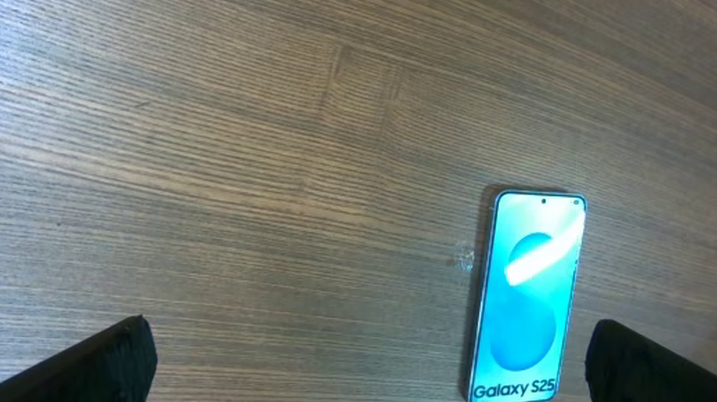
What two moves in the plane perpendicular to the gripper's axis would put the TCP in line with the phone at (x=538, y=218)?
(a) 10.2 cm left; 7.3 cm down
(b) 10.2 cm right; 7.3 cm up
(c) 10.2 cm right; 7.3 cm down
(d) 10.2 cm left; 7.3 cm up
c

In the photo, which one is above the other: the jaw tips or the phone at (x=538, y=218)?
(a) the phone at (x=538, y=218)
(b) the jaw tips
a

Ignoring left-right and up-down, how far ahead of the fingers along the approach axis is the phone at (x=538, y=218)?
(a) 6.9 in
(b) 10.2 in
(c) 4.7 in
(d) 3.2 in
a

